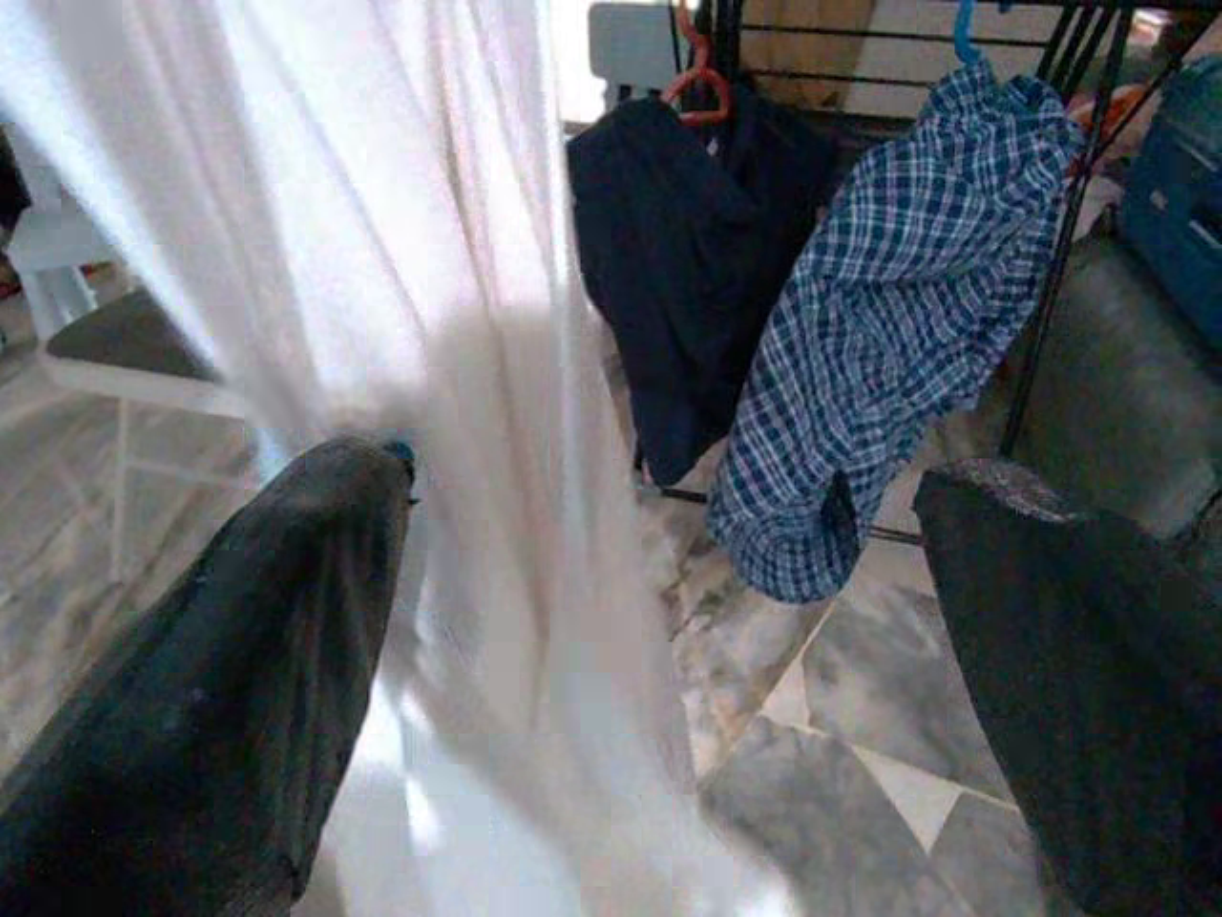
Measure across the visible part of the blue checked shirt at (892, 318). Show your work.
True span ≈ 42.5 cm
Edges: (737, 568), (1040, 82)
Apparent span = √((1040 − 737)² + (568 − 82)²) = 573 px
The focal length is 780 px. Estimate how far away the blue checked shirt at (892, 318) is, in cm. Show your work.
Depth = focal length × true span ÷ apparent span = 780 × 42.5 ÷ 573 = 57.9 cm
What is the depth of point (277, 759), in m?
0.06
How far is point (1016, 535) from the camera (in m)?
0.08
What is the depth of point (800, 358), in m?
0.55
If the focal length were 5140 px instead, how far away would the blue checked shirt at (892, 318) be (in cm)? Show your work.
Depth = focal length × true span ÷ apparent span = 5140 × 42.5 ÷ 573 = 381.2 cm
